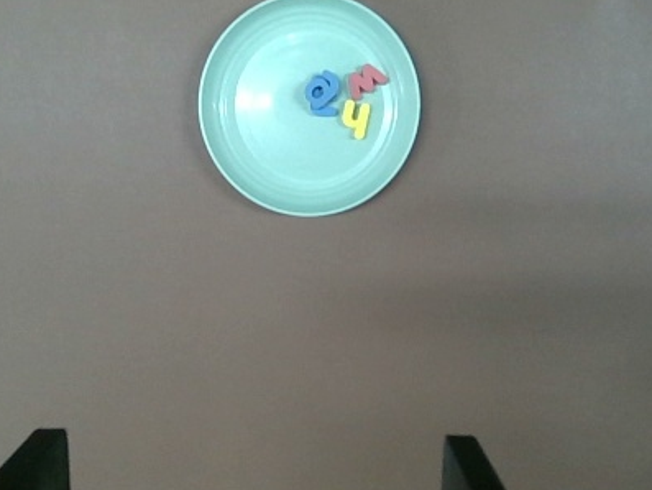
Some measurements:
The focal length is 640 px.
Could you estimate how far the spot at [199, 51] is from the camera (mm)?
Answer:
I'd say 580 mm.
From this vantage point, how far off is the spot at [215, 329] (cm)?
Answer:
It's about 62.5 cm away.
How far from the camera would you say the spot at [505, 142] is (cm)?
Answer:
Roughly 60.6 cm.
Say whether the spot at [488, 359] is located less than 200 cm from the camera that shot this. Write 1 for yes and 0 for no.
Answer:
1
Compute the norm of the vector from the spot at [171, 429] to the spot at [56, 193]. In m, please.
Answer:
Best guess: 0.261 m.
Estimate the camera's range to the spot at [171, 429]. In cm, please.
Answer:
I'd estimate 64.1 cm.
